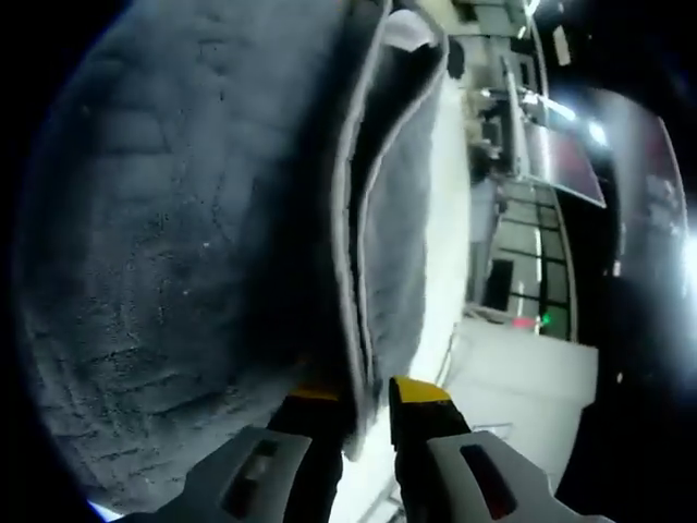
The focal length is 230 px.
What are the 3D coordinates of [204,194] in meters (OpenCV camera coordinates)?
(-0.054, -0.026, 0.062)

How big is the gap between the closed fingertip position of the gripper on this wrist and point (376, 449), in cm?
32.3

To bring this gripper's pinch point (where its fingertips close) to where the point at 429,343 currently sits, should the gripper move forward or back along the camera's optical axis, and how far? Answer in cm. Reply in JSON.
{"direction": "forward", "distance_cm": 30.5}

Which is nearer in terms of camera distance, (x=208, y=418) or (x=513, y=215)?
(x=208, y=418)

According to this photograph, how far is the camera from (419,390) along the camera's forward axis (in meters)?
0.088

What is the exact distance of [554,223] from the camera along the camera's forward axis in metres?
3.435

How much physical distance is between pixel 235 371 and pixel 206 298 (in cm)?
3.6

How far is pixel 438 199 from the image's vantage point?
295mm

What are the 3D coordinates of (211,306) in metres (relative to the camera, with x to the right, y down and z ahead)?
(-0.056, 0.013, 0.072)

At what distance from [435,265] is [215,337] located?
31.4 centimetres

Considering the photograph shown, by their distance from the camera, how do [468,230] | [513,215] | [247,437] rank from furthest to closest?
[513,215] > [468,230] > [247,437]

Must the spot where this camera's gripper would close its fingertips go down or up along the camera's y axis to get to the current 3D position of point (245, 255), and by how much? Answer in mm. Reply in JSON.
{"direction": "up", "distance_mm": 62}

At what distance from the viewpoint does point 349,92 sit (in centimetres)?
8.4

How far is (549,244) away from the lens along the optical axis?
328.5 centimetres

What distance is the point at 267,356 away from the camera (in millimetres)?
97

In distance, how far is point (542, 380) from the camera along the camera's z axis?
174.8 cm

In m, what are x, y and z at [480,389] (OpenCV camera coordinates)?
(1.327, 1.323, 2.112)

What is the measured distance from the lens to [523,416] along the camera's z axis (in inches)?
66.92

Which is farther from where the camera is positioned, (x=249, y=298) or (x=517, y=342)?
(x=517, y=342)

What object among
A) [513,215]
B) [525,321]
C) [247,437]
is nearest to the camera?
[247,437]

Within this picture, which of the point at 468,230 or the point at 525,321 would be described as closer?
the point at 468,230

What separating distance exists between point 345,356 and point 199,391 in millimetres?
67

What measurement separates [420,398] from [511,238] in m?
4.615

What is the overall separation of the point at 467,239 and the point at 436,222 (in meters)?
0.370

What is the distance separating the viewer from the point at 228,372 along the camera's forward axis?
0.262ft

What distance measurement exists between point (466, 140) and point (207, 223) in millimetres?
560

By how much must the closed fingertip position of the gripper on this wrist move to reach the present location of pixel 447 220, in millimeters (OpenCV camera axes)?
(128, -140, 231)
